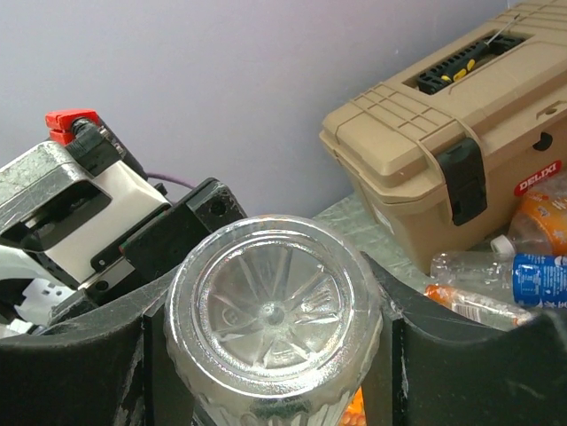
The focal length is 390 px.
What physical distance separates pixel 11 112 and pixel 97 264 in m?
0.530

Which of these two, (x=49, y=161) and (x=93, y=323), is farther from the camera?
(x=49, y=161)

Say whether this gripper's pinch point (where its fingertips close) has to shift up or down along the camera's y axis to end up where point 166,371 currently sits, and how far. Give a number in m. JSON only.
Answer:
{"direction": "down", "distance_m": 0.020}

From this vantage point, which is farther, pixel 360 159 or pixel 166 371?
pixel 360 159

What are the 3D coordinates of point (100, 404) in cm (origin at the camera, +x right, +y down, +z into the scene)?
(-3.0, 3.2, 6.5)

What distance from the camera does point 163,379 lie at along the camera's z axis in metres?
0.092

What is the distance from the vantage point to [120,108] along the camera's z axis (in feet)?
2.015

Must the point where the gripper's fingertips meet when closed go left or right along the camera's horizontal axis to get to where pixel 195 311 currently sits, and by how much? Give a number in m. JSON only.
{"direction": "left", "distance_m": 0.021}

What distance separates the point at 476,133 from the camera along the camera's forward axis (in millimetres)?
442

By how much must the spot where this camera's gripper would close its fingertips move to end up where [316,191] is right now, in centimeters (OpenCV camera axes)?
(6.8, -6.2, 63.0)

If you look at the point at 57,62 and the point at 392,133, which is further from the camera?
the point at 57,62

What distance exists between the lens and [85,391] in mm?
60

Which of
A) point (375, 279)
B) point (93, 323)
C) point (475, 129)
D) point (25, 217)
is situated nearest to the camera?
point (93, 323)

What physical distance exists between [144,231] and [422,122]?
1.267 ft

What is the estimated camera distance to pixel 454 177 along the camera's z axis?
43.4cm

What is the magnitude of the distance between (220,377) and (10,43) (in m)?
0.653

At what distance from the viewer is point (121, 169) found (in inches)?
7.35

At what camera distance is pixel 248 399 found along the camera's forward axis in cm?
8.1

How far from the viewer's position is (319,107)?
0.701m

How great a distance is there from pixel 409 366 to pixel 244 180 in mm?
668

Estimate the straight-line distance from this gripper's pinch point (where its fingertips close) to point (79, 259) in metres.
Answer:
0.108

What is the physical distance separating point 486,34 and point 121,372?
2.193ft

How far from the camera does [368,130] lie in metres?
0.512

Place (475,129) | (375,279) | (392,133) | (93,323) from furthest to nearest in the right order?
(392,133) > (475,129) > (375,279) > (93,323)

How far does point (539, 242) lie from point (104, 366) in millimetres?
538

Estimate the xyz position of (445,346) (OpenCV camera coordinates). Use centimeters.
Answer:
(2.3, 1.9, 5.5)

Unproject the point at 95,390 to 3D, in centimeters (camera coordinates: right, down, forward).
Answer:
(-3.0, 2.8, 6.2)
